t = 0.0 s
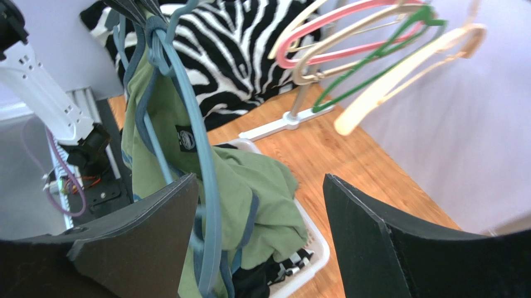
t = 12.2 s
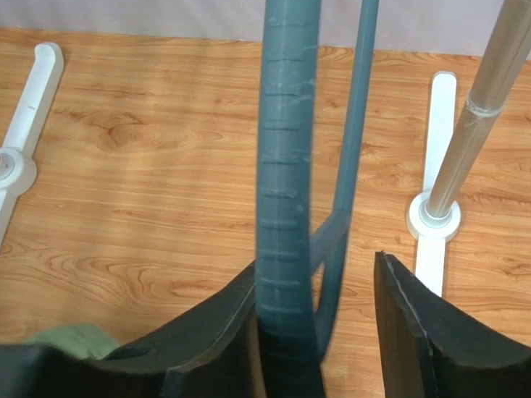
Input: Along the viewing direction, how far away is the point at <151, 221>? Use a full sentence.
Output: The camera sees the point at <151, 221> at a depth of 57.9 cm.
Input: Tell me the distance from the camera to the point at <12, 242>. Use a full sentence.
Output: Looking through the camera, the point at <12, 242> is about 60.2 cm away.
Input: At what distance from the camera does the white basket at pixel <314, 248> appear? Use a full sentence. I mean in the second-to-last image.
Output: The camera is separated from the white basket at pixel <314, 248> by 55.2 cm.
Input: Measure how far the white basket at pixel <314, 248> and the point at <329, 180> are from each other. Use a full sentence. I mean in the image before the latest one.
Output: The white basket at pixel <314, 248> and the point at <329, 180> sit about 46.3 cm from each other.
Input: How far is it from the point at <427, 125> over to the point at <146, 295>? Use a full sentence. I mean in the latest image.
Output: The segment joining the point at <427, 125> and the point at <146, 295> has a length of 38.7 cm.
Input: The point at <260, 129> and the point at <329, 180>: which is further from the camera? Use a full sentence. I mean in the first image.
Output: Comparing the point at <260, 129> with the point at <329, 180>, the object at greater depth is the point at <260, 129>.
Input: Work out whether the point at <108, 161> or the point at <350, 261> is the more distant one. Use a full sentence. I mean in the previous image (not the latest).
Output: Between the point at <108, 161> and the point at <350, 261>, the more distant from the lens is the point at <108, 161>.
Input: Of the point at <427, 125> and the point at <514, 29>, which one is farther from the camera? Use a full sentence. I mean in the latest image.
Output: Between the point at <514, 29> and the point at <427, 125>, the object deeper in the scene is the point at <427, 125>.
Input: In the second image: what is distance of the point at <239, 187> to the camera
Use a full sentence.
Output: The camera is separated from the point at <239, 187> by 57.4 cm.
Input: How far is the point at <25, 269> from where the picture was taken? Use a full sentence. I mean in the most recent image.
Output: The camera depth at the point at <25, 269> is 58.6 cm.
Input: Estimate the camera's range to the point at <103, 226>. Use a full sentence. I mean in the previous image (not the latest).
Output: The estimated depth of the point at <103, 226> from the camera is 7.7 cm.
